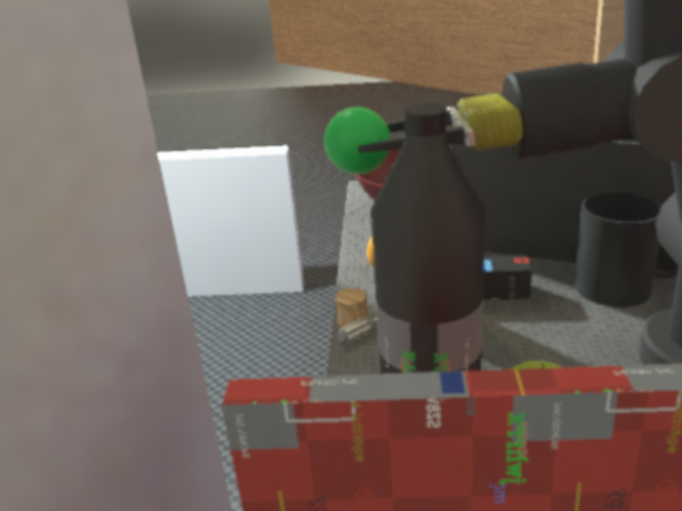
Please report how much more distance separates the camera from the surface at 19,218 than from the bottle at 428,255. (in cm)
About 27.5 centimeters.
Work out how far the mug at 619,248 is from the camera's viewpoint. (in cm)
About 75.3 centimeters.
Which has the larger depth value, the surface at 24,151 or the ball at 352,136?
The surface at 24,151.
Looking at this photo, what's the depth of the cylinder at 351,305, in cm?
About 77.6 centimeters.
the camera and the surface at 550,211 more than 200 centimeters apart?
No.
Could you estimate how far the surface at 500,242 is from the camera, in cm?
About 91.7 centimeters.
